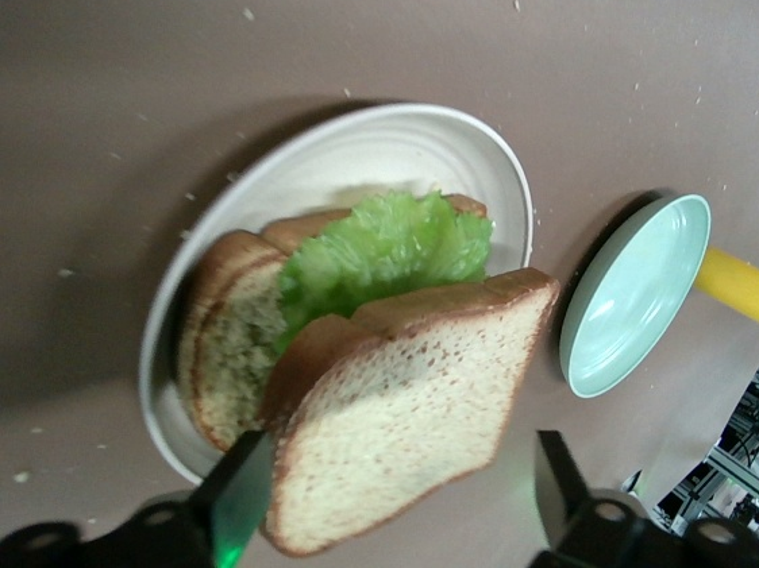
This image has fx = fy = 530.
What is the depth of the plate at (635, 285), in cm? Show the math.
Physical size ≈ 19.1 cm
Edges: (572, 388), (689, 194)
Size in the image = sqrt((689 - 572)^2 + (388 - 194)^2) = 227 px
Distance = focal length * physical size / size in the image = 530 * 19.1 / 227 = 44.6 cm
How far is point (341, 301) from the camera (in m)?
0.203
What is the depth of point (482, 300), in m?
0.207
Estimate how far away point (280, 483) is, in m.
0.170
